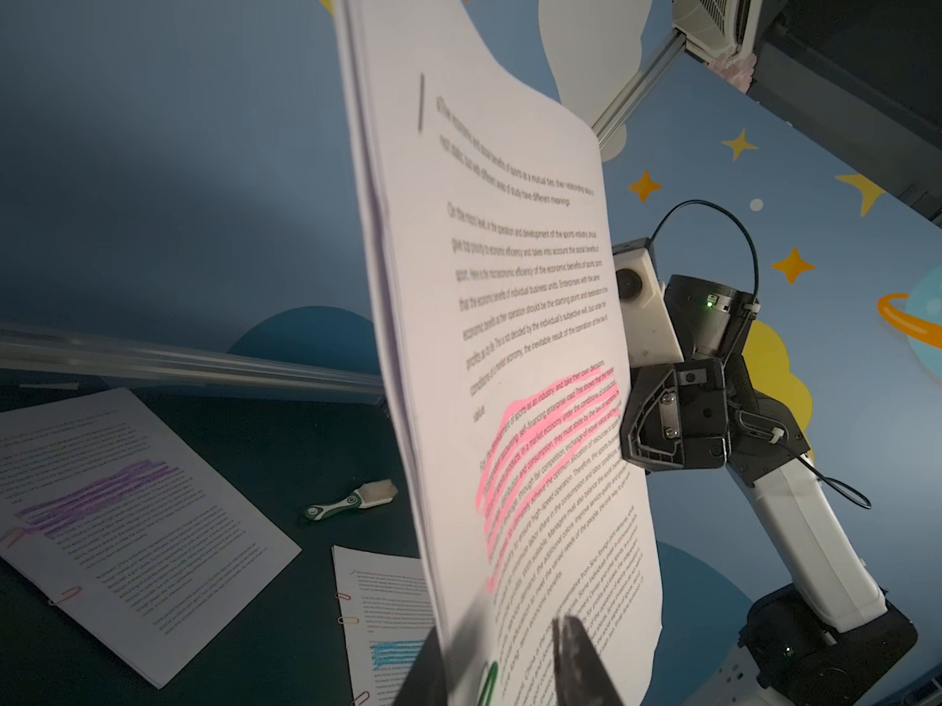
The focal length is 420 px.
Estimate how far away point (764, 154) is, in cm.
74.9
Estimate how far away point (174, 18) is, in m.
0.341
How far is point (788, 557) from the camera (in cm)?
36.8
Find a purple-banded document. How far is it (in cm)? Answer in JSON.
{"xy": [107, 522], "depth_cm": 40.8}
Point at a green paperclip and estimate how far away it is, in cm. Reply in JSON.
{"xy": [484, 691], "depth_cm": 10.1}
